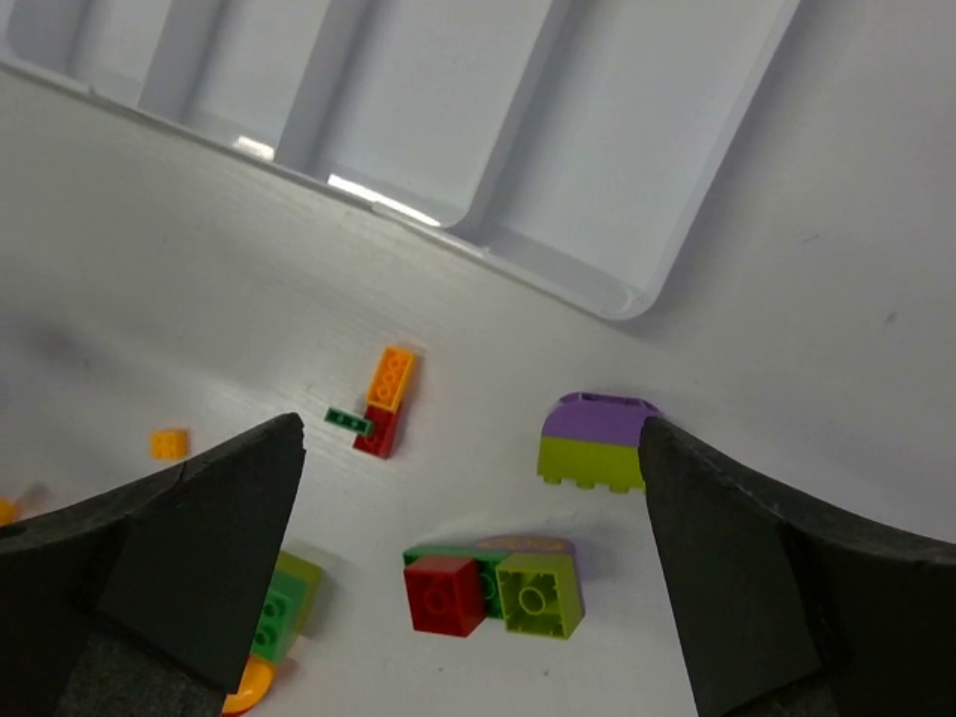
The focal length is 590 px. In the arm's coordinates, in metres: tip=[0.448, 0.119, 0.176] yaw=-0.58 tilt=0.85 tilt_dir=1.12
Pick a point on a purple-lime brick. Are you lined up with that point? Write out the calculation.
Purple-lime brick: at (598, 433)
Going straight down, the gripper lands at: (529, 380)
Error right in the picture ≈ 0.035 m
Error up in the picture ≈ -0.022 m
Picture right, in the arm's axes = (cos(yaw), sin(yaw)) = (cos(-0.58), sin(-0.58)) = (0.836, -0.548)
Picture up, in the arm's axes = (-sin(yaw), cos(yaw)) = (0.548, 0.836)
Move = error right × picture right + error up × picture up = 0.035 × (0.836, -0.548) + (-0.022) × (0.548, 0.836) = (0.017, -0.038) m
Goal = tip + move = (0.448, 0.119) + (0.017, -0.038) = (0.465, 0.081) m
Distance to move = √(0.017² + (-0.038)²) = 0.042 m
Lined up (within 0.02 m)? 0.042 ≥ 0.02, so no
